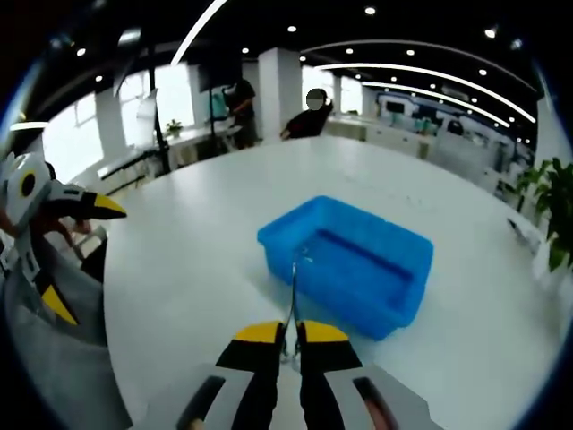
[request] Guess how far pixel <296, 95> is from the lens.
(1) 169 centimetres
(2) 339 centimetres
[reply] 2
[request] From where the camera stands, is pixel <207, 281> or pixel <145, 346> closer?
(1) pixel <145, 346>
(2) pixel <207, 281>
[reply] 1
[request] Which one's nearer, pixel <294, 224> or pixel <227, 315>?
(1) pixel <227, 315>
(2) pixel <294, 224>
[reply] 1
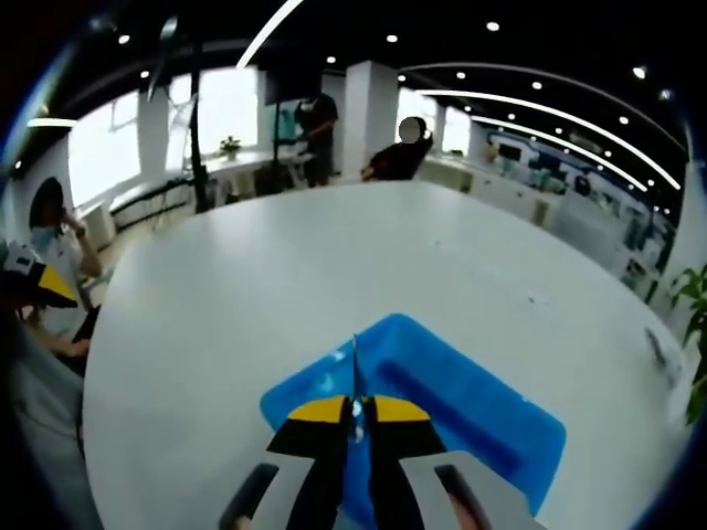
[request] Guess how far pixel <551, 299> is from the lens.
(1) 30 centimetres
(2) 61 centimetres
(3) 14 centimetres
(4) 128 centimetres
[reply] 1
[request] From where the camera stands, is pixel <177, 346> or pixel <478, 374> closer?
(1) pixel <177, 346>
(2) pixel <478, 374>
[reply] 2
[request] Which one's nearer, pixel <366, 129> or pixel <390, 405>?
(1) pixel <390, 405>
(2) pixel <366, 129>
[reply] 1
